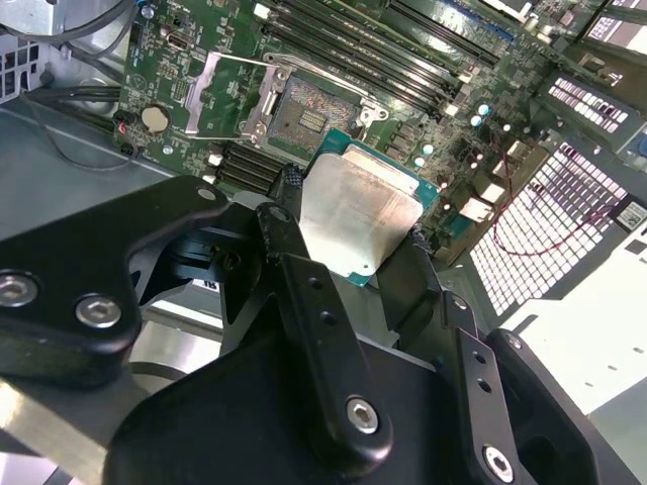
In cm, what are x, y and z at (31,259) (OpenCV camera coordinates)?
(-4.5, 0.3, 6.2)

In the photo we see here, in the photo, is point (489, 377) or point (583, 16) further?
point (583, 16)

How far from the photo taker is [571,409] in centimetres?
9.3

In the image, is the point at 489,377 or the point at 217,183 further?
the point at 217,183

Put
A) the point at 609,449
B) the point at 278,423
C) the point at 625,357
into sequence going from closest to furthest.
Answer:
the point at 278,423 < the point at 609,449 < the point at 625,357

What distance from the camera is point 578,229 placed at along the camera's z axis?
0.24 metres

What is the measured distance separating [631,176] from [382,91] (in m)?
0.17

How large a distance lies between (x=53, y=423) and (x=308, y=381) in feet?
0.12

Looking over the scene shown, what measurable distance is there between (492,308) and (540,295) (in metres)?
0.04

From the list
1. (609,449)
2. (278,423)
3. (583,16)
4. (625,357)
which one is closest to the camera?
(278,423)

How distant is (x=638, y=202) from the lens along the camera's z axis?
203mm

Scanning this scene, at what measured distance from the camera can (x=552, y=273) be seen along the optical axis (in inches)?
9.80

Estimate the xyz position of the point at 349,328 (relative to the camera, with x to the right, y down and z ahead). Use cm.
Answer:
(0.5, 1.7, 7.8)

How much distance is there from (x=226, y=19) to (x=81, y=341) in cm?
27.9

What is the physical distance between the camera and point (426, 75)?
0.954 feet

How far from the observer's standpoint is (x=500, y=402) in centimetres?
8.1

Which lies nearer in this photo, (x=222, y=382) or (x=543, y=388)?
(x=222, y=382)

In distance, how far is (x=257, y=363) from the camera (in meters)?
0.07

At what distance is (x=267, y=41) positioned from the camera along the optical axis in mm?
283

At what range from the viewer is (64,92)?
31.1 centimetres

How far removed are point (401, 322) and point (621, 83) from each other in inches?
8.26

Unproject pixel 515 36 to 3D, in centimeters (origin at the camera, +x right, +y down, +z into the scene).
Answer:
(13.4, -14.1, 27.5)

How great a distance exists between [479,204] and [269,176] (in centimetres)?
17.5
